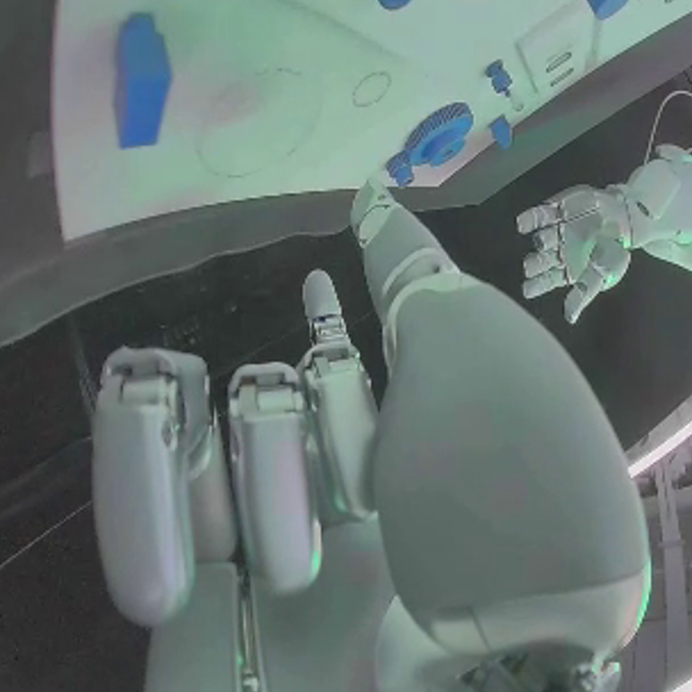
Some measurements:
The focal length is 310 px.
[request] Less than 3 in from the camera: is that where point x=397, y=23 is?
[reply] no
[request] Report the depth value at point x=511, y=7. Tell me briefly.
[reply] Roughly 4.2 in.
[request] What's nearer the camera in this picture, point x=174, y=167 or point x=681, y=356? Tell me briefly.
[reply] Pretty sure it's point x=174, y=167.
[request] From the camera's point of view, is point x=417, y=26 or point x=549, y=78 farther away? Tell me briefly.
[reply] I think point x=549, y=78.
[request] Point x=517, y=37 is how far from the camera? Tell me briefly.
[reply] I'd say 5.3 in.
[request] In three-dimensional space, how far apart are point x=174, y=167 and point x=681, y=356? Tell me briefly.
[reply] It comes to 62.6 in.
